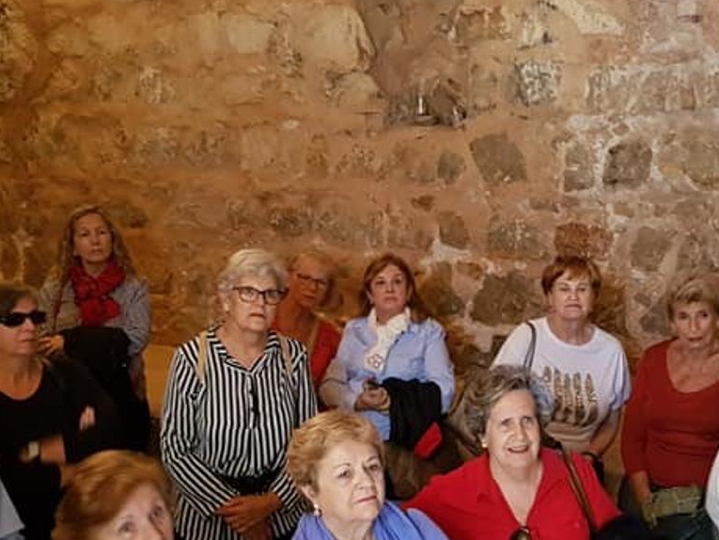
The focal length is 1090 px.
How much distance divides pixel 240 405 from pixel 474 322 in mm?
1901

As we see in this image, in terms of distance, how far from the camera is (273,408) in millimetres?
3182

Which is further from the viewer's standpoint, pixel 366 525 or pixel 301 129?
pixel 301 129

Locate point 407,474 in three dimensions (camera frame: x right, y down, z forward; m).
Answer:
(0.16, 0.68, 3.62)

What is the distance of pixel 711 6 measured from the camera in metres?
4.04

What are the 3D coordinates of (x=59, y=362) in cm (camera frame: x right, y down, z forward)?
(-88, 28, 338)

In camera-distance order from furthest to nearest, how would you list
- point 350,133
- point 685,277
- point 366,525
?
point 350,133 > point 685,277 > point 366,525

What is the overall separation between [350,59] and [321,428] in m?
2.90

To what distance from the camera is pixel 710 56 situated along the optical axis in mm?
4079

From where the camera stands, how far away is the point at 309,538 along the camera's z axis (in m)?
2.26

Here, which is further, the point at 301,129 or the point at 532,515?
the point at 301,129

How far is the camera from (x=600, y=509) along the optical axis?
8.39 feet

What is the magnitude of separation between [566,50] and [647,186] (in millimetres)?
642

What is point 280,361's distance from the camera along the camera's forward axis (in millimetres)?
3248

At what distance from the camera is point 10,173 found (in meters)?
6.02

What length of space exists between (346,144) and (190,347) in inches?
77.8

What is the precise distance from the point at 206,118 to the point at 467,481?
10.6ft

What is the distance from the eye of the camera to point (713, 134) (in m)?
4.13

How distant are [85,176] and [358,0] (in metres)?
1.76

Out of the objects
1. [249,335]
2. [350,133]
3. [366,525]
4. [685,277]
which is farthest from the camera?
[350,133]

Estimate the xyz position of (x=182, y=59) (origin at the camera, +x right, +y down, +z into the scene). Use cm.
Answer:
(-83, -100, 538)

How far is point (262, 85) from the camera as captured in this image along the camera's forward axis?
5.20 meters

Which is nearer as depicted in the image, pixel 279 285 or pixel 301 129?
pixel 279 285
